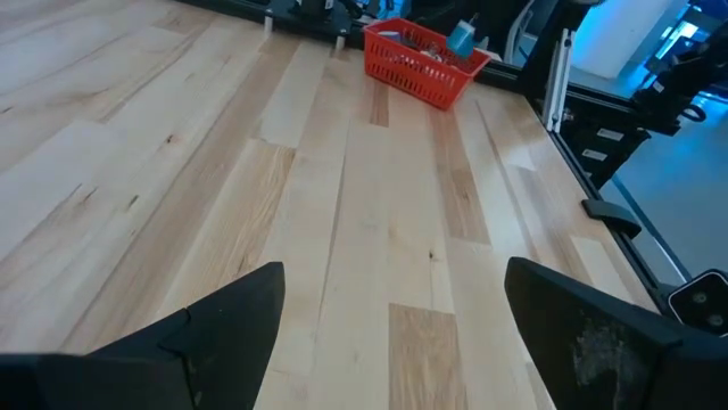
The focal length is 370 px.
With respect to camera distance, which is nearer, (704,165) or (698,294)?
(698,294)

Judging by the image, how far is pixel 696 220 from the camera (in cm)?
213.6

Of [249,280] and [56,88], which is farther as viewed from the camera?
[56,88]

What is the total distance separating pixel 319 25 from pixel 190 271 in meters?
0.439

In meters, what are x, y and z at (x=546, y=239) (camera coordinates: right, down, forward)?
(0.163, 0.028, 0.331)

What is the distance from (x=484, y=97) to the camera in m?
0.552

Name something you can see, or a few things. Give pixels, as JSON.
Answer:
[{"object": "red basket", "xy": [423, 55]}]

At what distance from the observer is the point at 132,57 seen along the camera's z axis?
0.386 metres

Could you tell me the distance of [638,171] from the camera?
2.455 metres

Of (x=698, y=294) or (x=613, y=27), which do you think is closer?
(x=698, y=294)

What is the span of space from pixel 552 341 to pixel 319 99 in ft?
1.246

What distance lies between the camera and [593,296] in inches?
3.10

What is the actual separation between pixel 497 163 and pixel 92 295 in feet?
1.242

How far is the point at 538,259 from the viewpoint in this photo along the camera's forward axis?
0.308 meters

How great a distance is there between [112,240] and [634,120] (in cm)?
73.0

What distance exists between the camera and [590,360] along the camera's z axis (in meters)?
0.073

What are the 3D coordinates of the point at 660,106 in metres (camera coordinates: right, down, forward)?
(0.486, -0.168, 0.602)

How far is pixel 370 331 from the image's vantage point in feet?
0.726
